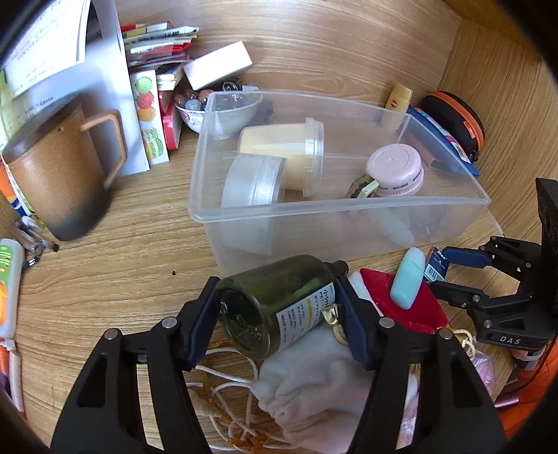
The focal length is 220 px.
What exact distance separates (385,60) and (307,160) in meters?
0.31

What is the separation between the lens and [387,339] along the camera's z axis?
0.206 feet

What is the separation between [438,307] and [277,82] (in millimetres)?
331

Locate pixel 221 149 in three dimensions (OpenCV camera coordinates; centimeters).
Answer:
(-6.4, -8.8, 22.3)

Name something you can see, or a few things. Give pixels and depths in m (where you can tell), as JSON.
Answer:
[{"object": "brown mug", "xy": [59, 174]}, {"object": "dark green bottle", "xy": [275, 307], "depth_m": 0.082}, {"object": "white tub", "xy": [251, 182], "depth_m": 0.109}, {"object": "white cloth bag", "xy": [314, 380], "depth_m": 0.075}]

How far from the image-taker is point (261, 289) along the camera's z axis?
85 millimetres

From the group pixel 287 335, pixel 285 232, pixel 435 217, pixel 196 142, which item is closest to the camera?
pixel 287 335

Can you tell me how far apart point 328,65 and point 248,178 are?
0.931 feet

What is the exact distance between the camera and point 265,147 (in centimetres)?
14.9

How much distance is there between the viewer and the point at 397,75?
0.926 feet

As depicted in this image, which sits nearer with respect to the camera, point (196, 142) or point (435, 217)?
point (435, 217)

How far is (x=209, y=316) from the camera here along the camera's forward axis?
0.09 m

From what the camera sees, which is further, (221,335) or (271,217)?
(221,335)

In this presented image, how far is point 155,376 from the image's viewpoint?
4.4 cm

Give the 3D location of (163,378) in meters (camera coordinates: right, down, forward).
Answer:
(-0.034, 0.044, 0.045)

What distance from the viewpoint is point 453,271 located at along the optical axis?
0.17 m

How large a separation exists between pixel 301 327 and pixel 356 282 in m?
0.06

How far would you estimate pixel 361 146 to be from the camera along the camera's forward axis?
253 mm
